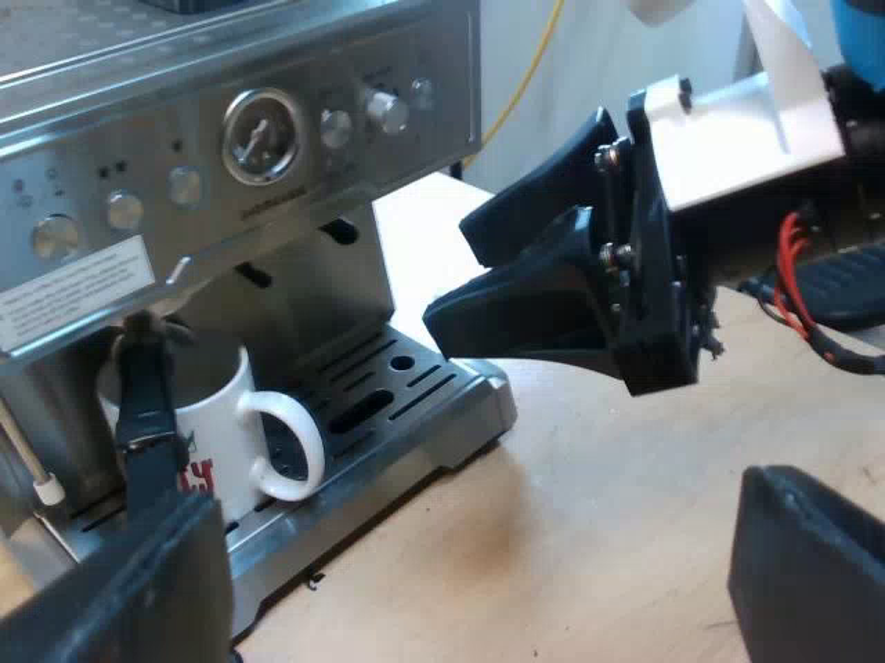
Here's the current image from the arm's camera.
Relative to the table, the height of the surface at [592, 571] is 0 centimeters.
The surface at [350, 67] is 30 centimeters above the table.
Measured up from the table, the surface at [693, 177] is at 32 centimeters.
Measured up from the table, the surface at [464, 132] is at 24 centimeters.
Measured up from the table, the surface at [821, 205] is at 32 centimeters.
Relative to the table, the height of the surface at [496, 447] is 0 centimeters.
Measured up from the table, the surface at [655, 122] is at 33 centimeters.
